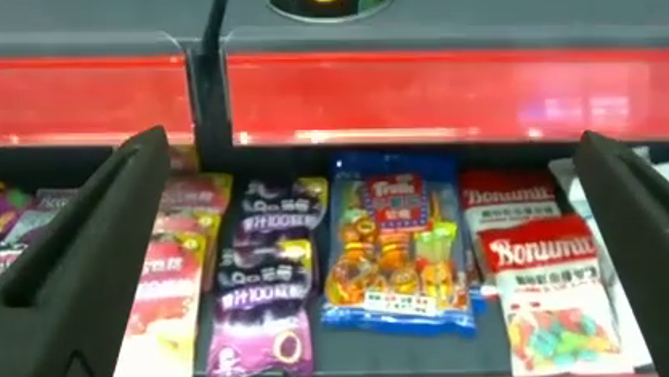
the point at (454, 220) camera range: 61.5 centimetres.
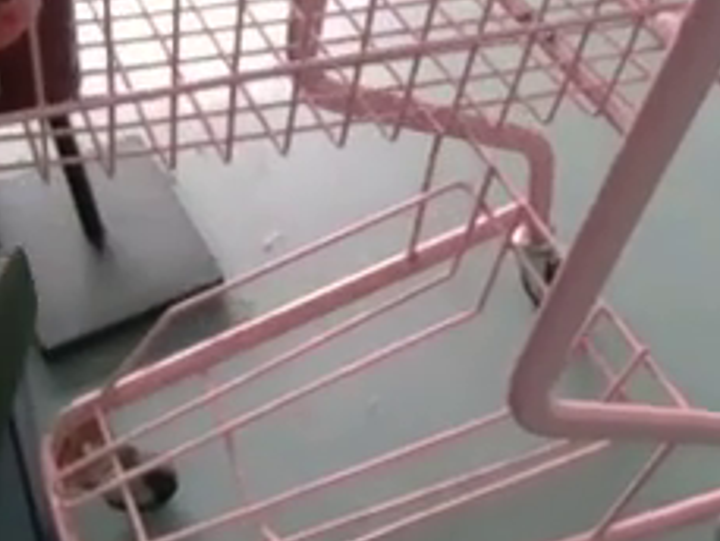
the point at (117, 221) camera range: 126.1 centimetres.
